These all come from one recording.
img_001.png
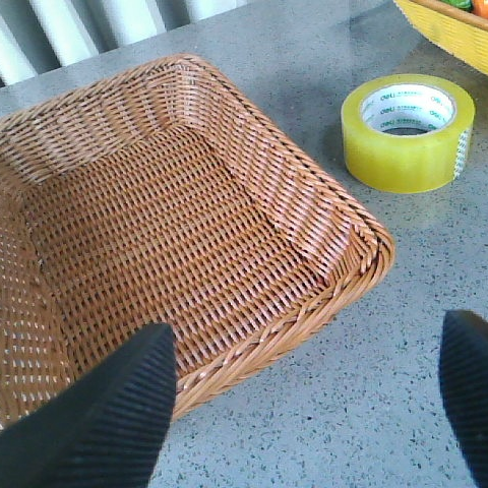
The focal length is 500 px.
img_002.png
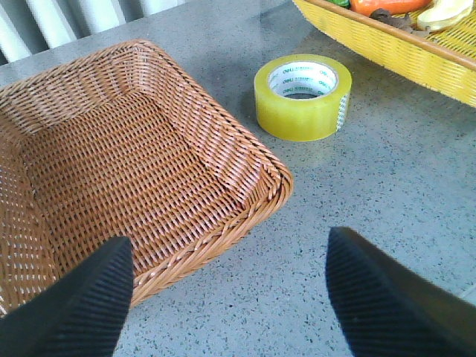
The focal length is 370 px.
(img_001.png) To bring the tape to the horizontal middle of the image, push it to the left.
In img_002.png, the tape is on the right.
